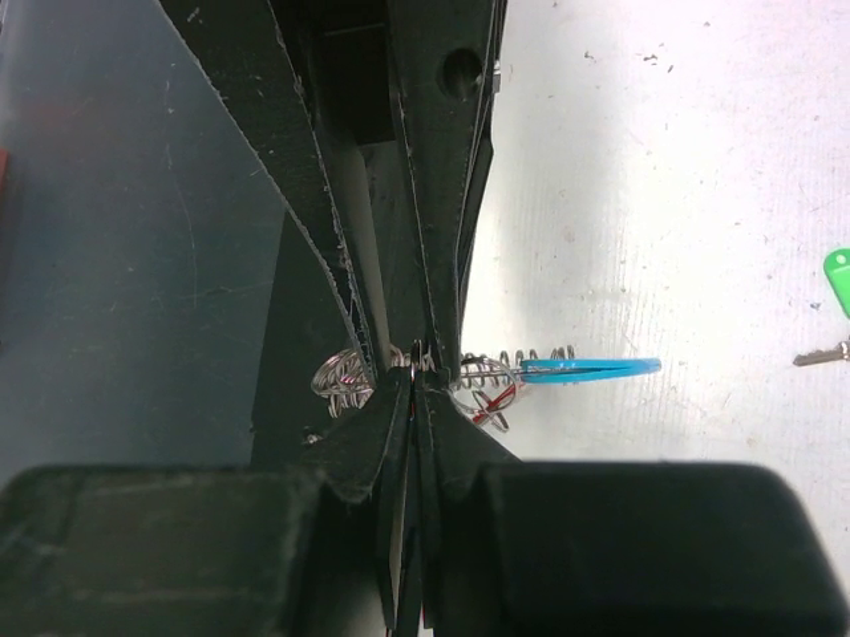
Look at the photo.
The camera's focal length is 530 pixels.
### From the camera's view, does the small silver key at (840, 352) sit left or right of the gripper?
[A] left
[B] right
[B] right

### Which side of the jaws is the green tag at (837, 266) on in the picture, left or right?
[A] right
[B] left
[A] right

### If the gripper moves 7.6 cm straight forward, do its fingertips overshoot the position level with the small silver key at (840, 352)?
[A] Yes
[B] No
[B] No

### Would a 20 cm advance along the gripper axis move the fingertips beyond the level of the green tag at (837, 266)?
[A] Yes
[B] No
[A] Yes

